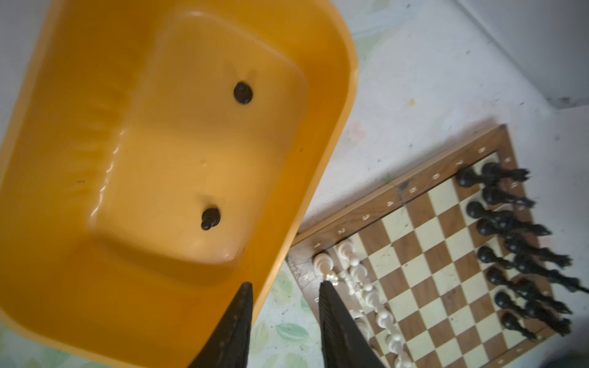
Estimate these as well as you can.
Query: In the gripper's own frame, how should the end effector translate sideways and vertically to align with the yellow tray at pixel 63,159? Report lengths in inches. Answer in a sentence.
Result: Move 5.9 in to the left and 1.3 in up.
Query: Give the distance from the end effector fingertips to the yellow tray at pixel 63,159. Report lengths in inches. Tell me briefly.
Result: approx 6.7 in
